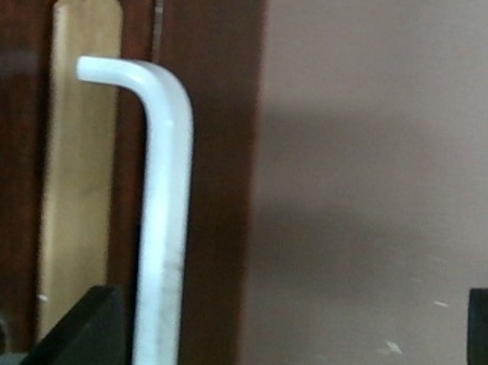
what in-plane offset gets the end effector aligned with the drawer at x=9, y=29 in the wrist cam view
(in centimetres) Approximately 6.9 centimeters left and 8.0 centimeters up.
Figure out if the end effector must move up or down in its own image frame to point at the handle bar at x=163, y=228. Shift up.
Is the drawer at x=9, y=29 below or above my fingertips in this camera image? The drawer at x=9, y=29 appears above the fingertips in the camera image.
